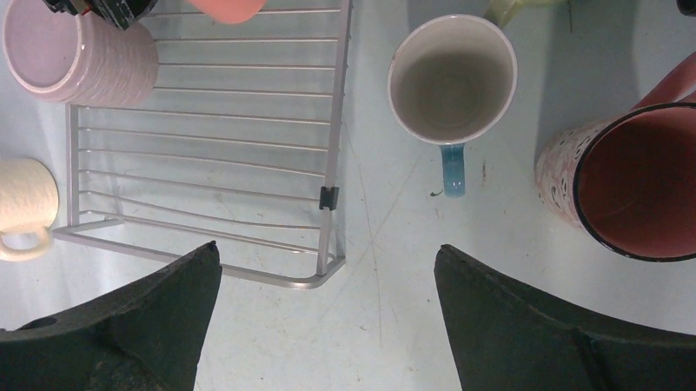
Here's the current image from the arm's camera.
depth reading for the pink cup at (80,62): 30.0 cm
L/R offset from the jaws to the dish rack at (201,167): left: 14.7 cm
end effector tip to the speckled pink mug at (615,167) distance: 28.4 cm
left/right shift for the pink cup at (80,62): left: 20.0 cm
